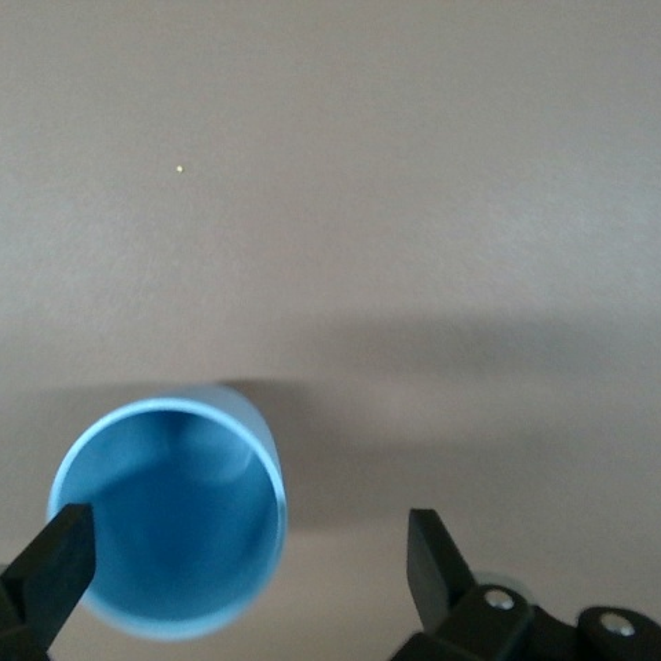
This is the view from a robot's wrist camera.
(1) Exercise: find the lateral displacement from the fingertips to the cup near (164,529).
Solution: 42 mm to the left.
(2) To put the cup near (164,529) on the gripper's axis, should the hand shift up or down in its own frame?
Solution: Down.
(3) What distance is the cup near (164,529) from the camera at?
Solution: 229 mm.
